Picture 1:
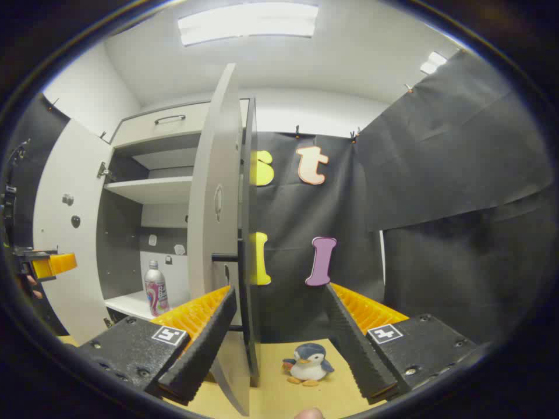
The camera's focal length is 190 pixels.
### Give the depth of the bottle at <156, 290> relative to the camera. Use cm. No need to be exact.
Its depth is about 39 cm.

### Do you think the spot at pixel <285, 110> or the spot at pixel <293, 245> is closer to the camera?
The spot at pixel <293, 245> is closer.

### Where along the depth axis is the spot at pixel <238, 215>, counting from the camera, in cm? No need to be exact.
That's 43 cm.

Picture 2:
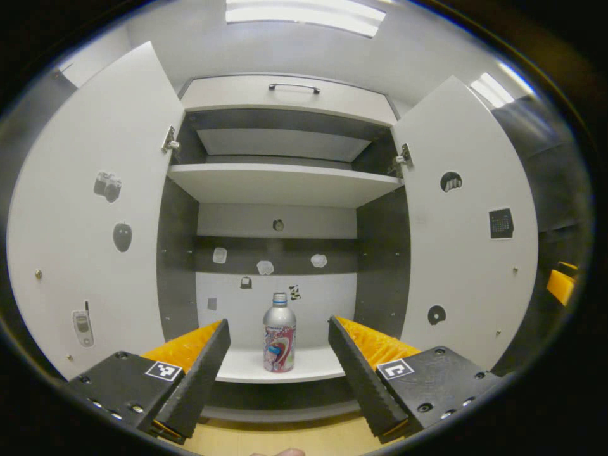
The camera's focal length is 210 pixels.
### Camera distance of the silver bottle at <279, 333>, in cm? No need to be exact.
29 cm from the camera.

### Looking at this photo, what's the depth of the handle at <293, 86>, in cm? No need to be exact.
35 cm, roughly.

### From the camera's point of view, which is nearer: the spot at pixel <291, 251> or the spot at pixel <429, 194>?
The spot at pixel <429, 194> is closer.

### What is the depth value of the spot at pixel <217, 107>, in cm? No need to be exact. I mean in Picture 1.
Approximately 20 cm.

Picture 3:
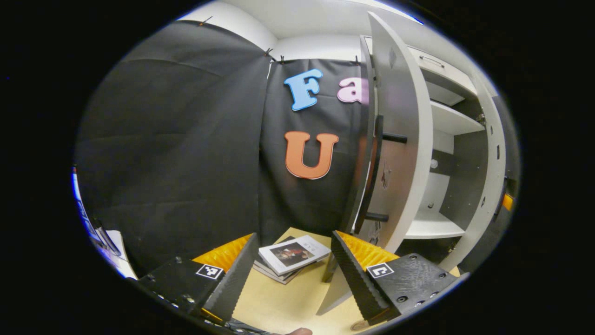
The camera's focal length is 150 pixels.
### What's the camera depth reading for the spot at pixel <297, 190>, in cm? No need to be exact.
It's about 89 cm away.

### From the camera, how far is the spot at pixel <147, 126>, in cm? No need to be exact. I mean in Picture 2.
Somewhere near 19 cm.

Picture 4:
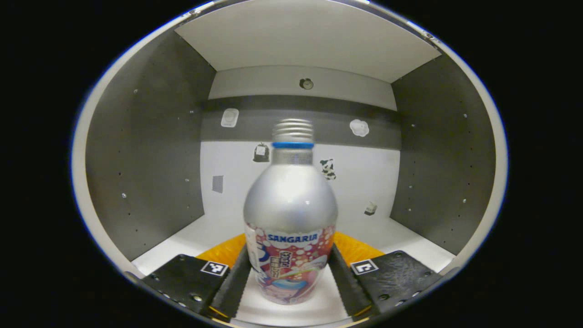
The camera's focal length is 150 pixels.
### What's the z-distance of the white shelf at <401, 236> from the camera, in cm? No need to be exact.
Roughly 20 cm.

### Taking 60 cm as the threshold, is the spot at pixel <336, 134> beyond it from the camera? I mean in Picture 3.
yes

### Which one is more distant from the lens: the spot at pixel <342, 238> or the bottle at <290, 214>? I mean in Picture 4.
The spot at pixel <342, 238> lies farther out.

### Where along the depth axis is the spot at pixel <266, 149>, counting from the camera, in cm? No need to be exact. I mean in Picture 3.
Close to 90 cm.

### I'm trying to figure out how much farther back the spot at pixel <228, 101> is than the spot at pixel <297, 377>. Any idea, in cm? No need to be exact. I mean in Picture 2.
The gap is 5 cm.

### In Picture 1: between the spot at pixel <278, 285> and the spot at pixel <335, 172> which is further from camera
the spot at pixel <335, 172>

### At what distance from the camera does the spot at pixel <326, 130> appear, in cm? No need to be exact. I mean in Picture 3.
Looks like 81 cm.

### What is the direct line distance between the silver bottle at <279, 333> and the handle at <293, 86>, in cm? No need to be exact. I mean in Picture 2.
About 57 cm, straight-line.

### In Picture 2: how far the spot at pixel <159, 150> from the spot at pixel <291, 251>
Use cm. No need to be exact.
Approximately 43 cm.

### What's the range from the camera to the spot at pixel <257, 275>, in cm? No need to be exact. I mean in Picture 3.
Somewhere near 44 cm.

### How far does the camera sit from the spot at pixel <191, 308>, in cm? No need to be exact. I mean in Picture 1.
The depth is 10 cm.

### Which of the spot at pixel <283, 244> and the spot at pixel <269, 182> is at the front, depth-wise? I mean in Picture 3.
That's the spot at pixel <283, 244>.

